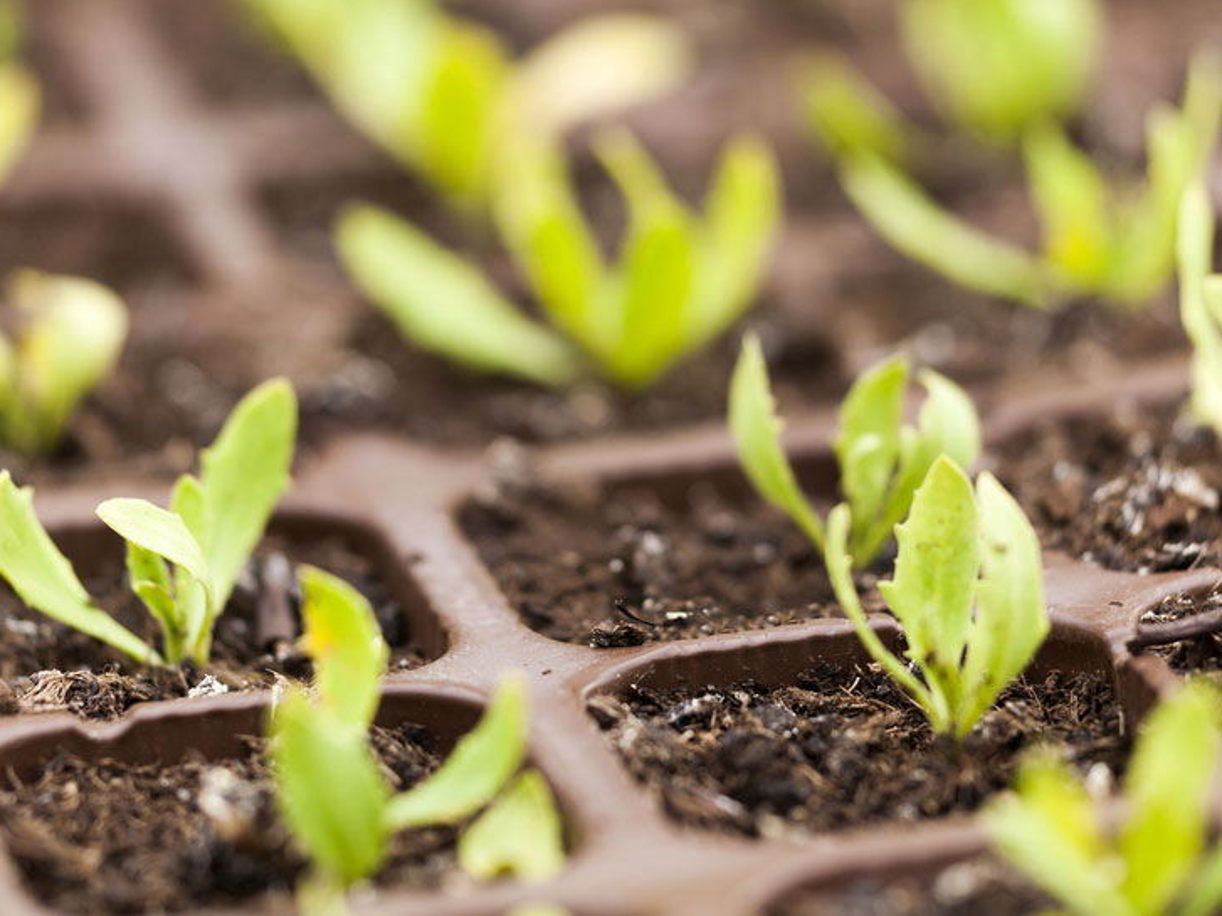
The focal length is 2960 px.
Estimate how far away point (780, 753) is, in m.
0.213
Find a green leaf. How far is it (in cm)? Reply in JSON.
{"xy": [447, 301], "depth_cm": 26.9}
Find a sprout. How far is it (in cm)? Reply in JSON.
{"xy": [572, 271], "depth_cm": 26.2}
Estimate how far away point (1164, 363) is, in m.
0.262
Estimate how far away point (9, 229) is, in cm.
30.3
